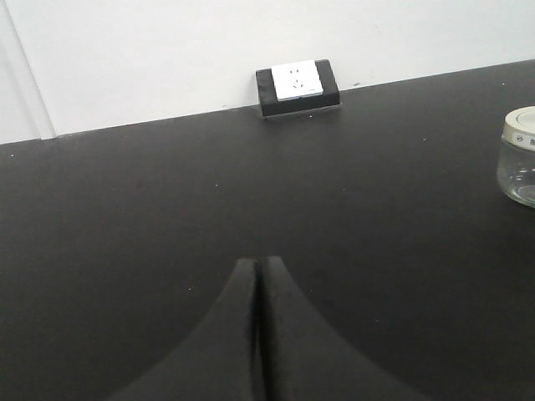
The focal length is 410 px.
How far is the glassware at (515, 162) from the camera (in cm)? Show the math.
True span ≈ 8.9 cm
Opposite edges: (515, 109), (515, 200)
Span in the image = 200 − 109 = 91 px
Distance = focal length × true span / span in the image = 410 × 8.9 / 91 = 40.1 cm
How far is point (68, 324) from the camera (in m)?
0.34
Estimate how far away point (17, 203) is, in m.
0.57
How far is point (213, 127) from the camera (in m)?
0.75
